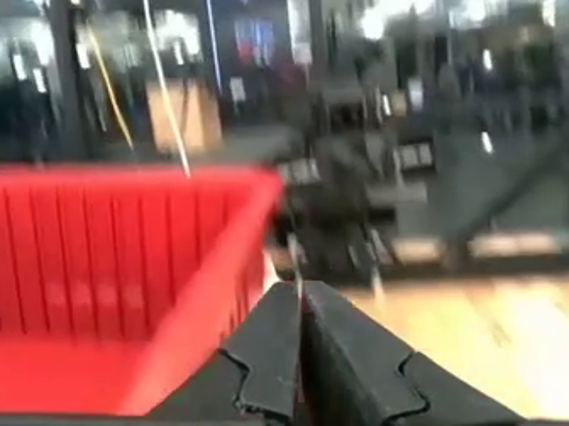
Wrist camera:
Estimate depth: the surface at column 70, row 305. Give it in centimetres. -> It's about 62.9 cm away.
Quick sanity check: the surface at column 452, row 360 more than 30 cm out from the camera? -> yes
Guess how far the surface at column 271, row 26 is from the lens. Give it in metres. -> 1.287 m or so.
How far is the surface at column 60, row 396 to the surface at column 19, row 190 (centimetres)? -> 23.1 cm
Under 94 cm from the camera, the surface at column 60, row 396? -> yes
